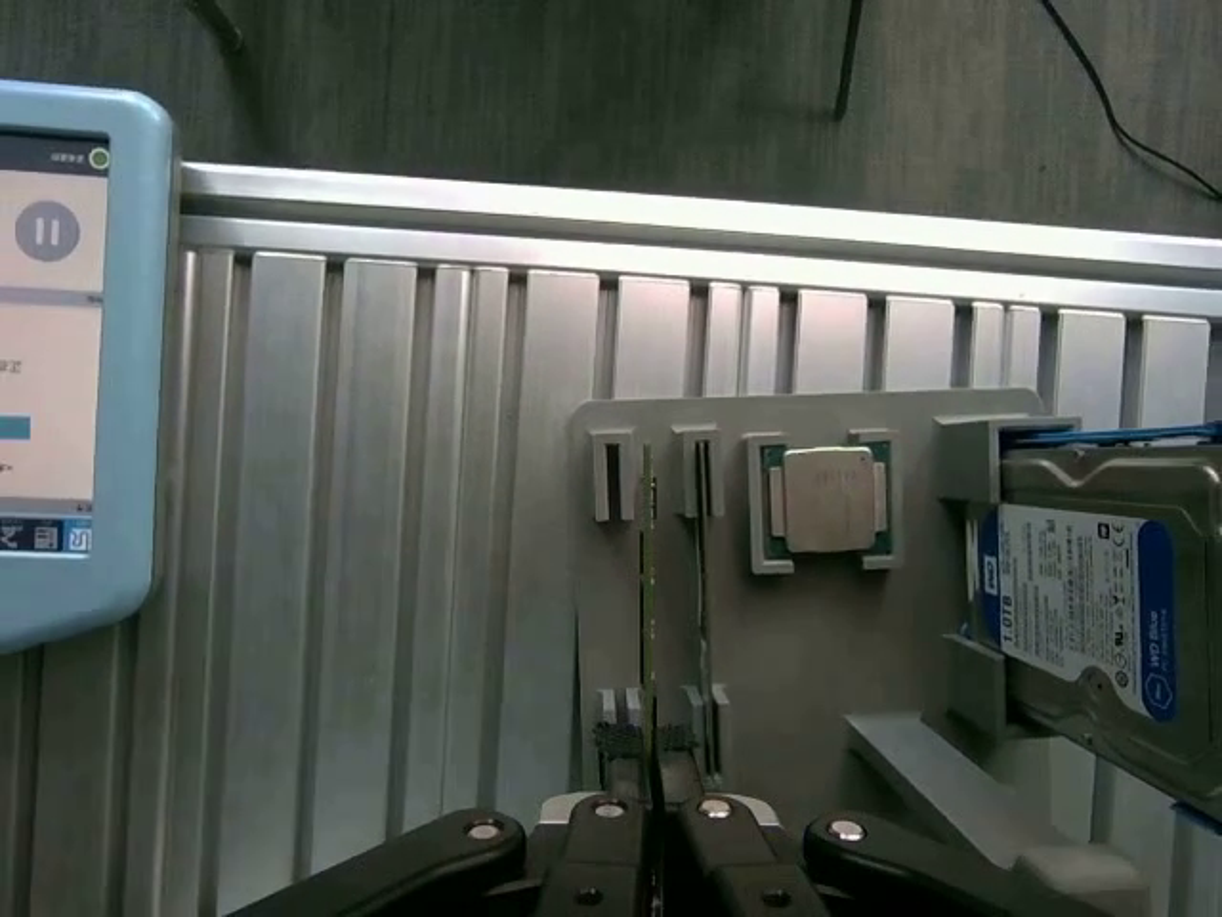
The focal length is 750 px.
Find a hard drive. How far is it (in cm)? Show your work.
Pixel: (1096, 549)
Endpoints: (1096, 447), (1096, 751)
Size in pixels = 751 - 447 = 304 px
Physical size ≈ 9.9 cm
Distance = focal length * physical size / size in pixels = 750 * 9.9 / 304 = 24.4 cm
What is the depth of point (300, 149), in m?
1.148
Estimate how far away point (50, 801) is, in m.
0.322
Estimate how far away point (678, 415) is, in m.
0.325
